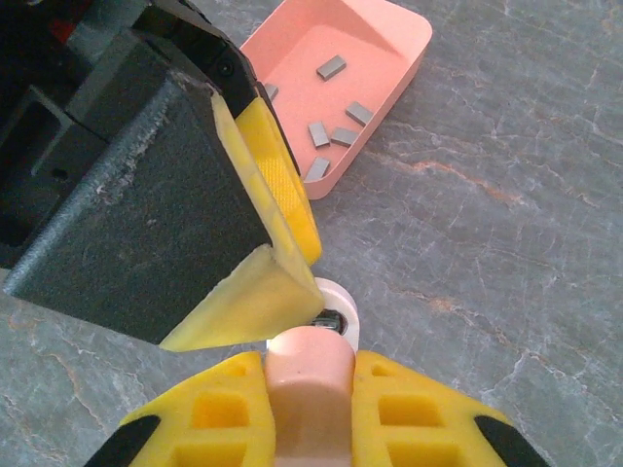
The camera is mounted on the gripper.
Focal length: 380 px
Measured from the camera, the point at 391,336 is 26.7 centimeters away.
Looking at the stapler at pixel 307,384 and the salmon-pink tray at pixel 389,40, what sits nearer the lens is the stapler.
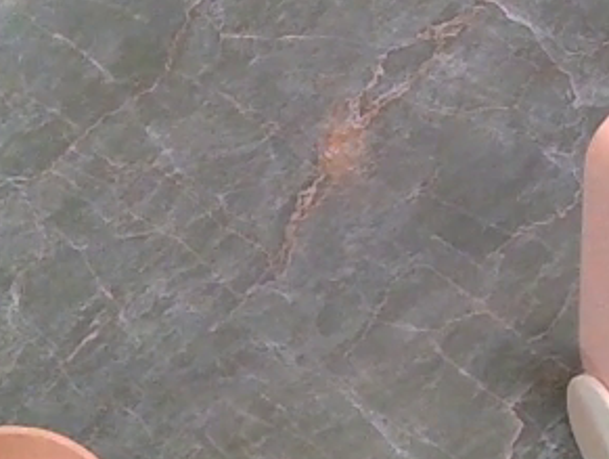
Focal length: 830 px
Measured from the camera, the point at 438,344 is 17.9 centimeters away.
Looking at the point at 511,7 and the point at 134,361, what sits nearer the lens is the point at 134,361.
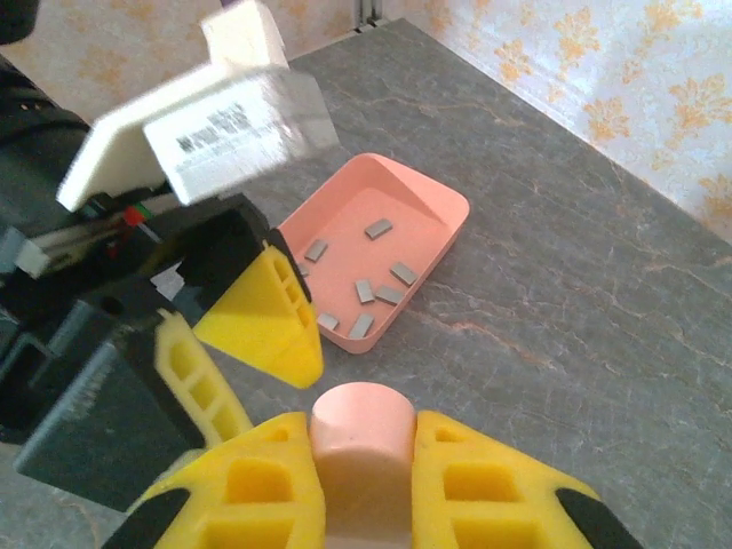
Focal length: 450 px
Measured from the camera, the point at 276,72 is 11.3 centimeters away.
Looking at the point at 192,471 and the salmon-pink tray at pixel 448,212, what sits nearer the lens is the point at 192,471.
